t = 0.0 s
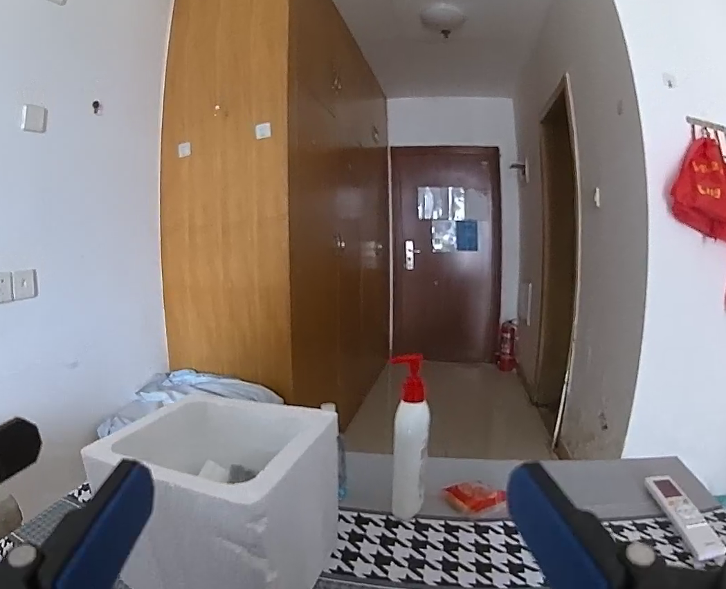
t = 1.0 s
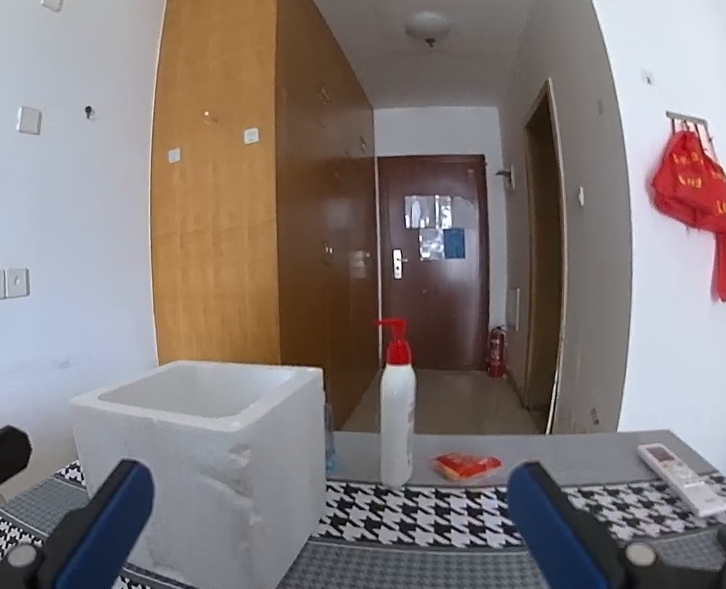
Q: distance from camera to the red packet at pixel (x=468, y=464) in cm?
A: 47
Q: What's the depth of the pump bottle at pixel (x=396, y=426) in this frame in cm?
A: 46
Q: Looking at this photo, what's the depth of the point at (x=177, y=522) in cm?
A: 26
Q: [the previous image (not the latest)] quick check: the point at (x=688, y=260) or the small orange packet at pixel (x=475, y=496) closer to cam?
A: small orange packet at pixel (x=475, y=496)
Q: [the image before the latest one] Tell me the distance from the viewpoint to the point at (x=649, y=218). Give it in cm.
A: 116
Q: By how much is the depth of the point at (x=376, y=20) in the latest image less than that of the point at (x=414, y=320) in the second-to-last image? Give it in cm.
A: 174
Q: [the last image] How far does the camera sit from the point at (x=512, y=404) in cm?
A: 295
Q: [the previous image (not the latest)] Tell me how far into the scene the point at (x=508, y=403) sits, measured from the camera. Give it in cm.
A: 285
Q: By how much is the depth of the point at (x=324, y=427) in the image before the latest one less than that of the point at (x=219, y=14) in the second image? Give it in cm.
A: 116
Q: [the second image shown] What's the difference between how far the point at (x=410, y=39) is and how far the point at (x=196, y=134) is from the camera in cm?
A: 98
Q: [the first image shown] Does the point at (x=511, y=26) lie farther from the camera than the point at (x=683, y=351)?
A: Yes.
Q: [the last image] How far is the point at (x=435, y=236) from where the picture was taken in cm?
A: 394
